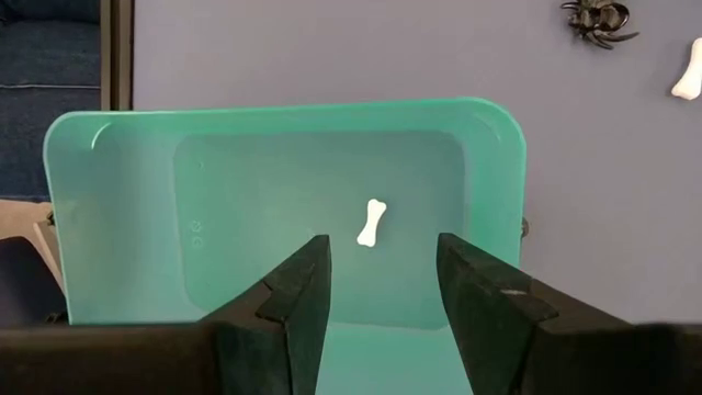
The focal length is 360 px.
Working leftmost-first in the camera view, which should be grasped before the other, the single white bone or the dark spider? the single white bone
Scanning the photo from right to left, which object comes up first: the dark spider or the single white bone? the dark spider
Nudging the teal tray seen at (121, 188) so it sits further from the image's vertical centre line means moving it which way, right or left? left
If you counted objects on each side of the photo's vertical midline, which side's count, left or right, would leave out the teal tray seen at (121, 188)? right
